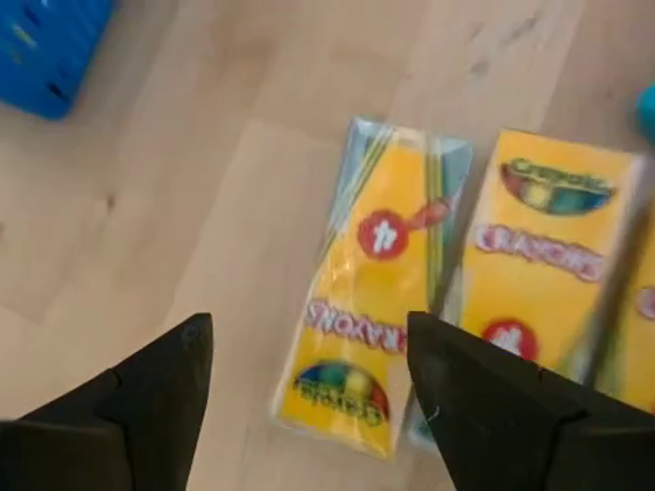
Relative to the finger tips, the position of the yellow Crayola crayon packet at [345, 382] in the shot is lower.
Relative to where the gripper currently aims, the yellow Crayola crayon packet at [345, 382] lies 0.5 in right and 1.1 in down.
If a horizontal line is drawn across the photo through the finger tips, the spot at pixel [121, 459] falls below it.
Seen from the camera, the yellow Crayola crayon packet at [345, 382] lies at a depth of 5.2 in.
